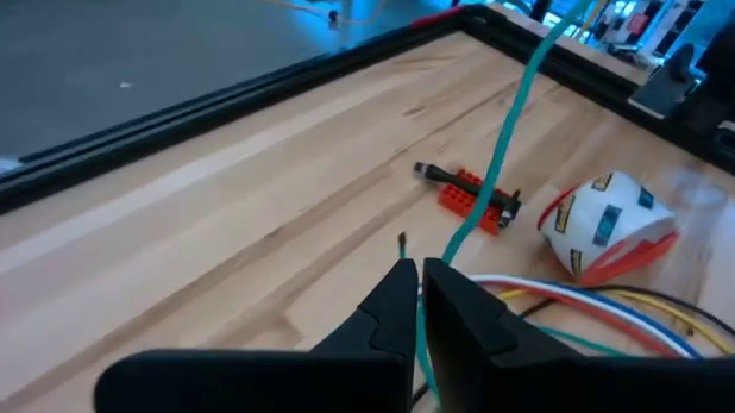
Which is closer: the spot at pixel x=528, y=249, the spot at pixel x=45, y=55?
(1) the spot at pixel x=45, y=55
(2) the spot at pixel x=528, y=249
2
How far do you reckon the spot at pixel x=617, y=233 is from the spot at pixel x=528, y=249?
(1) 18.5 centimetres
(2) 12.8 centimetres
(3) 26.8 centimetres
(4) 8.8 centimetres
4
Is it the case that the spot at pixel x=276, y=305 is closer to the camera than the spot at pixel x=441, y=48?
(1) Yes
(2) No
1
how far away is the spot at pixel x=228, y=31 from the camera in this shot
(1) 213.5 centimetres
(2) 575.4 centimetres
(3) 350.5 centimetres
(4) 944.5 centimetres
1
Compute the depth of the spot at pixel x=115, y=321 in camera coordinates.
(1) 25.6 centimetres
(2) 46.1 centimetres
1
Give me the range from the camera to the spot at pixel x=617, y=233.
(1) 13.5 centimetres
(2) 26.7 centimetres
2
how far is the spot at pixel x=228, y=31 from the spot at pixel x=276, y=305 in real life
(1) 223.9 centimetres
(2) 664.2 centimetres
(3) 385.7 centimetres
1
